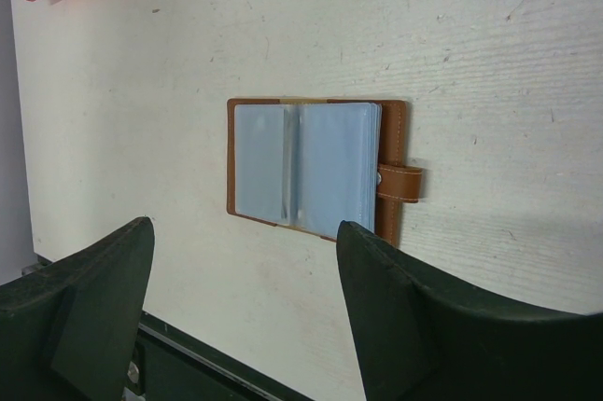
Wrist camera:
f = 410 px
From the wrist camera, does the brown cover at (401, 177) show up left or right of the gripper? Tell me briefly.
The brown cover is positioned to the gripper's right.

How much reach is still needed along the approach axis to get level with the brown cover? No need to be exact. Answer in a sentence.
Projected onto the approach axis, the distance from the fingertips to the brown cover comes to 80 mm.

